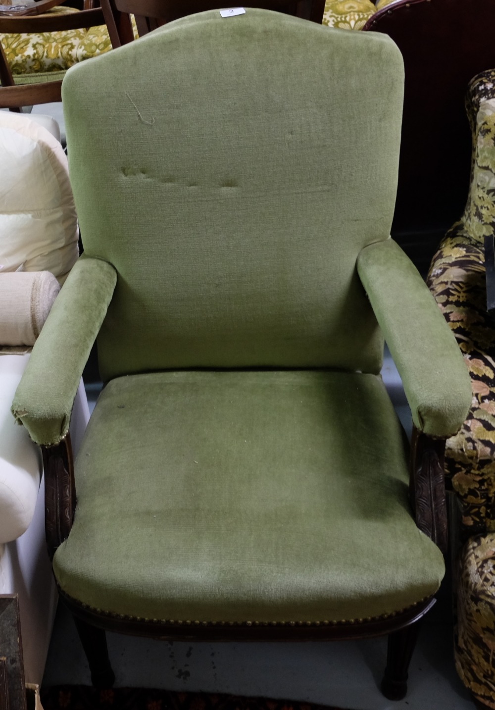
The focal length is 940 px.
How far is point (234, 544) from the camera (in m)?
1.407
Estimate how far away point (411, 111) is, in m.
2.077
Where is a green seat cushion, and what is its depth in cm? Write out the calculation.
Position in the image: (246, 501)
Edges: (78, 495), (408, 507)
Span in pixels = √((408 − 78)² + (507 − 495)²) = 330 px
True span ≈ 51.0 cm
Depth = focal length × true span ÷ span in pixels = 940 × 51.0 ÷ 330 = 145.3 cm
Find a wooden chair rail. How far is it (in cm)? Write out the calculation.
Position in the image: (248, 631)
Edges: (70, 608), (419, 620)
Span in pixels = √((419 − 70)² + (620 − 608)²) = 349 px
True span ≈ 53.2 cm
Depth = focal length × true span ÷ span in pixels = 940 × 53.2 ÷ 349 = 143.3 cm
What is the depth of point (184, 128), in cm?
156.4
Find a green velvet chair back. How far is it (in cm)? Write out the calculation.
Position in the image: (236, 190)
Edges: (220, 366), (253, 11)
Span in pixels = √((253 − 220)² + (366 − 11)²) = 357 px
True span ≈ 60.6 cm
Depth = focal length × true span ÷ span in pixels = 940 × 60.6 ÷ 357 = 159.6 cm
